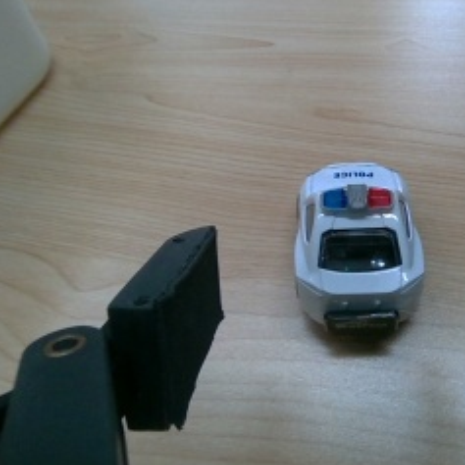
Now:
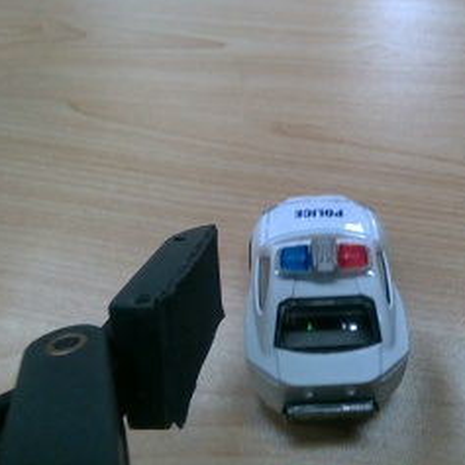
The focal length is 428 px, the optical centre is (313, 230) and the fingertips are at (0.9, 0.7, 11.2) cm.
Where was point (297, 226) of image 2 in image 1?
[335, 183]
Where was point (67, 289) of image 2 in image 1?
[151, 239]
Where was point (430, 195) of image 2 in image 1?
[450, 164]
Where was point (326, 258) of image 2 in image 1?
[359, 199]
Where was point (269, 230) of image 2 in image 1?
[313, 186]
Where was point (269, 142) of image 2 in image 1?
[312, 123]
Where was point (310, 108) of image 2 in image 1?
[347, 95]
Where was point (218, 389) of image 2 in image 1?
[271, 312]
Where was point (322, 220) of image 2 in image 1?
[356, 179]
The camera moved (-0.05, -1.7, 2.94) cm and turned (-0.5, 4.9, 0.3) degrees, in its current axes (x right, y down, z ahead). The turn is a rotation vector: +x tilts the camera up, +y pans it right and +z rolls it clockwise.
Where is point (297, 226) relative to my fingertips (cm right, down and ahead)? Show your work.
In image 1: (335, 183)
Lens distortion: small
Without the rotation = (335, 183) rotated by (0.5, -4.9, -0.3) degrees = (298, 179)
Shift in y = 179 - 226 = -47 px
Pixels from centre = 179 - 230 = -51 px
Depth = (focal length * move down - pixels from centre * move ahead) / shift = (428 * (-1.7) - (-51) * 2.94) / (-47) = (-727.6 - (-149.94)) / (-47) = -577.66 / (-47) = 12.3 cm
Right of the camera = (x - centre x) * depth / focal length = (297 - 313) * 12.3 / 428 = -0.5 cm
Down from the camera = (y - centre y) * depth / focal length = (226 - 230) * 12.3 / 428 = -0.1 cm
From the fingertips = (right, down, depth) - fingertips = (-0.5, -0.1, 12.3) - (0.9, 0.7, 11.2) = (-1.4, -0.8, 1.1) cm
Would the fingertips close on that exact spot? maybe
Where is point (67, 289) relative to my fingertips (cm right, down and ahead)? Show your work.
In image 1: (151, 239)
Lens distortion: small
Without the rotation = (151, 239) rotated by (0.5, -4.9, -0.3) degrees = (108, 237)
Shift in y = 237 - 289 = -52 px
Pixels from centre = 237 - 230 = 7 px
Depth = (focal length * move down - pixels from centre * move ahead) / shift = (428 * (-1.7) - 7 * 2.94) / (-52) = (-727.6 - 20.58) / (-52) = -748.18 / (-52) = 14.4 cm
Right of the camera = (x - centre x) * depth / focal length = (67 - 313) * 14.4 / 428 = -8.3 cm
Down from the camera = (y - centre y) * depth / focal length = (289 - 230) * 14.4 / 428 = 2.0 cm
From the fingertips = (right, down, depth) - fingertips = (-8.3, 2.0, 14.4) - (0.9, 0.7, 11.2) = (-9.2, 1.3, 3.2) cm
Would the fingertips close on that exact spot? no
